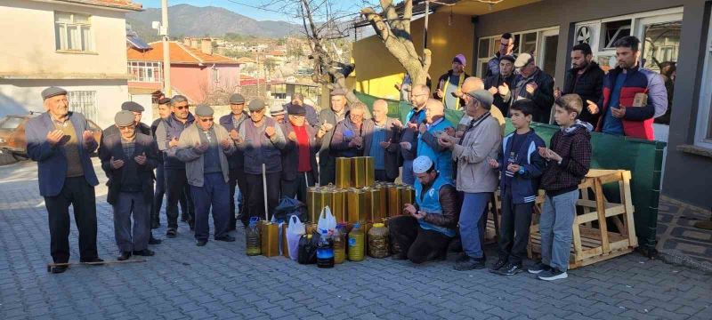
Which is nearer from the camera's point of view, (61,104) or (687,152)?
(61,104)

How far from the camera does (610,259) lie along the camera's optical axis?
5.38m

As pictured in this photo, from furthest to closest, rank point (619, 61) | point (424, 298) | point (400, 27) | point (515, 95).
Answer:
point (400, 27) > point (515, 95) > point (619, 61) > point (424, 298)

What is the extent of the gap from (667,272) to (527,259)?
130 cm

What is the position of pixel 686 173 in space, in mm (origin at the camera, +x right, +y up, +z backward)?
(4567, -191, -7109)

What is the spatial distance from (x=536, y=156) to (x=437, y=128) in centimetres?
129

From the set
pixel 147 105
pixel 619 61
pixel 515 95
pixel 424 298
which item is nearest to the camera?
pixel 424 298

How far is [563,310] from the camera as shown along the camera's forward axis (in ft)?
13.9

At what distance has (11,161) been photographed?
16.8 metres

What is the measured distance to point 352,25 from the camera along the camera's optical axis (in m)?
15.0

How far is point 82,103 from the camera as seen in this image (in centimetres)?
2564

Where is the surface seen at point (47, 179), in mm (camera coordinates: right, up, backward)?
(-3139, -195, -5238)

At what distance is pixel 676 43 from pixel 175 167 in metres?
7.35

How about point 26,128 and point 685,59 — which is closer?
point 26,128

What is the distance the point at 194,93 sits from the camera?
54469mm

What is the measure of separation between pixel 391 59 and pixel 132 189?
36.7 ft

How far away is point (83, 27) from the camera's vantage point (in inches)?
1003

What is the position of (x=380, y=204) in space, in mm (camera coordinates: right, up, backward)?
(293, -537, -6152)

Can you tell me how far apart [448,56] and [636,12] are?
262 inches

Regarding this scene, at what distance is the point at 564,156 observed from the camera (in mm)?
4688

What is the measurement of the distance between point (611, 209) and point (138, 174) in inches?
204

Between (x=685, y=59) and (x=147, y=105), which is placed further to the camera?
(x=147, y=105)

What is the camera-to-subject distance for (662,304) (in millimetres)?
4309
